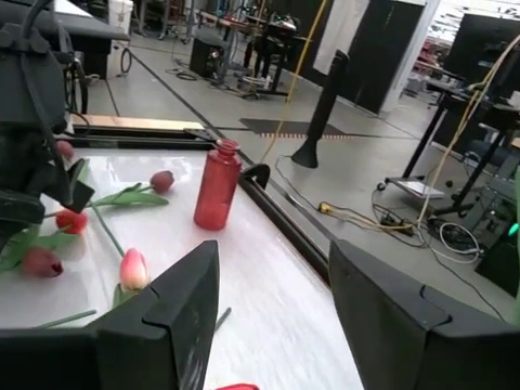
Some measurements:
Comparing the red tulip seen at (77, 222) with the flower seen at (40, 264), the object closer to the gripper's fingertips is the flower.
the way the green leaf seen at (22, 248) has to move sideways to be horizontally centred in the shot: right.
